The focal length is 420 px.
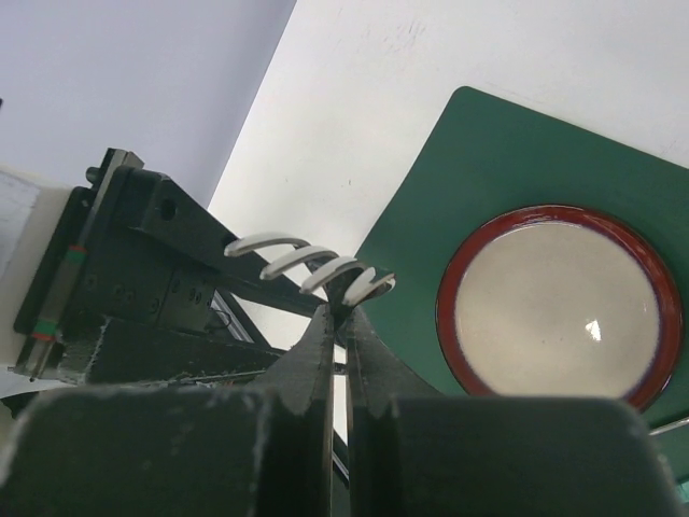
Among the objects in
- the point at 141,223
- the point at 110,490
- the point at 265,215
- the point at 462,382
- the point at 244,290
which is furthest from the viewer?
the point at 265,215

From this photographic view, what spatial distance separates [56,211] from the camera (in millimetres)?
134

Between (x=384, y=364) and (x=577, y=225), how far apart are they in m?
0.34

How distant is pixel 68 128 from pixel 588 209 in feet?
2.37

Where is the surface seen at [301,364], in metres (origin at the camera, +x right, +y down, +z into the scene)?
(-0.010, 0.022, 0.092)

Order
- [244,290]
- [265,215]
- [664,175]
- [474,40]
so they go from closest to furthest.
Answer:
[244,290], [664,175], [474,40], [265,215]

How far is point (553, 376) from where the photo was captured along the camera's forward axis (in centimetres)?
36.6

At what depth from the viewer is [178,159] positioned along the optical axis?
30.93 inches

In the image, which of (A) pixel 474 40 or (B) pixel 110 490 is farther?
(A) pixel 474 40

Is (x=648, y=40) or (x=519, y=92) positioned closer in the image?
(x=648, y=40)

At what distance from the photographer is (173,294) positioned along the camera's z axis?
0.17 metres

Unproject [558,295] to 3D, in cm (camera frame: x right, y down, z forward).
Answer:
(18.8, 2.8, 37.0)

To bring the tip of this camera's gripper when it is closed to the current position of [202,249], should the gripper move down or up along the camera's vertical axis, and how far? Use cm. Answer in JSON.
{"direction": "up", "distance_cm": 2.3}

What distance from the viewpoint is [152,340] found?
0.14 m

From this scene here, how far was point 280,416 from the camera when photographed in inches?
1.61

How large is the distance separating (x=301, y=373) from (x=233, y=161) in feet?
2.37

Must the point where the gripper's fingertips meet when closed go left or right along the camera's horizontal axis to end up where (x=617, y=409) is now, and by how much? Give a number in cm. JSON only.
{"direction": "right", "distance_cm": 2.3}

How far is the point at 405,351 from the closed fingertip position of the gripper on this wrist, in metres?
0.34

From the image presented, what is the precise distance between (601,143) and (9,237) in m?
0.42

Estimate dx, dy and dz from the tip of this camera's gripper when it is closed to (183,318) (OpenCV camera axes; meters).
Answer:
(-0.066, 0.005, 0.024)

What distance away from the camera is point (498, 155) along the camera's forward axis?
1.403ft

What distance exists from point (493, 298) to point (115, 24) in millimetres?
650

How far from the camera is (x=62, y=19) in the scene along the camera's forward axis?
57.3 cm

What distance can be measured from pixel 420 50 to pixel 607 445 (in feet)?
1.81

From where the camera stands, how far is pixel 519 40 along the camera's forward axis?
16.80 inches

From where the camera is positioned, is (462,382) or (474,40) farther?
(474,40)

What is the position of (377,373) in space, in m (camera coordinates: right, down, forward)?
(0.007, 0.023, 0.087)
